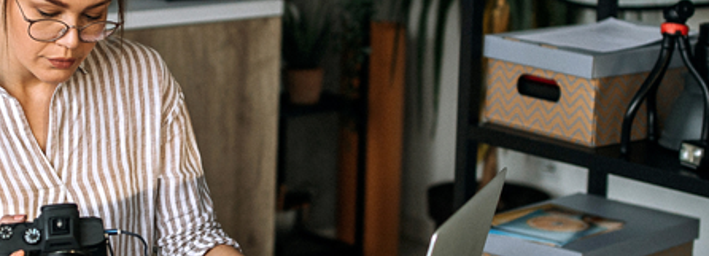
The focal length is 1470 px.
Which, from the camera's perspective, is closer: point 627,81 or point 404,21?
point 627,81

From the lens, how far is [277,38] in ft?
11.8

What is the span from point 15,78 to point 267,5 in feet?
5.02

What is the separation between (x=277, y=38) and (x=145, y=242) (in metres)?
1.60

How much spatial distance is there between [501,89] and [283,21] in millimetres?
1470

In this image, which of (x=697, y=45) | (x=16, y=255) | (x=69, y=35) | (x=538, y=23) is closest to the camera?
(x=16, y=255)

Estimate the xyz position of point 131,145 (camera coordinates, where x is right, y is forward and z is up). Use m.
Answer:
(-0.33, 2.15, -0.03)

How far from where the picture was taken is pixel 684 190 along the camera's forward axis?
2521 millimetres

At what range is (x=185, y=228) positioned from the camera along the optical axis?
7.07 ft

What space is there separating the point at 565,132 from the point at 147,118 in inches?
34.6

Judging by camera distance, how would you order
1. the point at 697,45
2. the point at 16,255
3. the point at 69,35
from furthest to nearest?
the point at 697,45, the point at 69,35, the point at 16,255

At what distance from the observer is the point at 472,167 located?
2.91m

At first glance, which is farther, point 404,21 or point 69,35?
point 404,21

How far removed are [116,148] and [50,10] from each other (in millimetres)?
300

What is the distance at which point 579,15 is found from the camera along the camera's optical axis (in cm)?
408

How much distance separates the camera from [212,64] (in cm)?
347

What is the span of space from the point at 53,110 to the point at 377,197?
2.41m

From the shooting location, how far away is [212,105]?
3.49m

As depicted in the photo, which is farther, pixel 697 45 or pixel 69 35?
pixel 697 45

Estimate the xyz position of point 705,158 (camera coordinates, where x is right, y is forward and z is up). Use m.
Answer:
(0.58, 2.52, -0.05)

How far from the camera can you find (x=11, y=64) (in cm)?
204

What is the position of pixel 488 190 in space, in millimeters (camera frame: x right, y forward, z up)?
(142, 1591, -66)

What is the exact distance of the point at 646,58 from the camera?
2.73 meters
